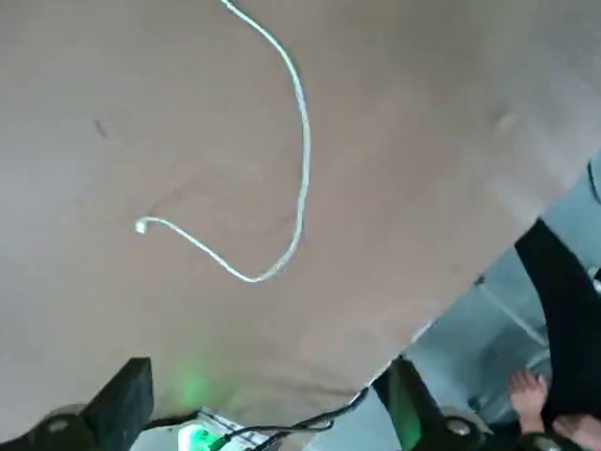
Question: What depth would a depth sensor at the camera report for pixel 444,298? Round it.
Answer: 23 inches

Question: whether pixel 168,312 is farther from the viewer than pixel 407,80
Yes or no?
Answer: yes

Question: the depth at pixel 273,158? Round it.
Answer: 18 inches

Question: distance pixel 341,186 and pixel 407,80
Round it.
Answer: 6 inches

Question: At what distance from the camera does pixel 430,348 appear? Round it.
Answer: 65 inches

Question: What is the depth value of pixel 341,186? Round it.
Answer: 19 inches

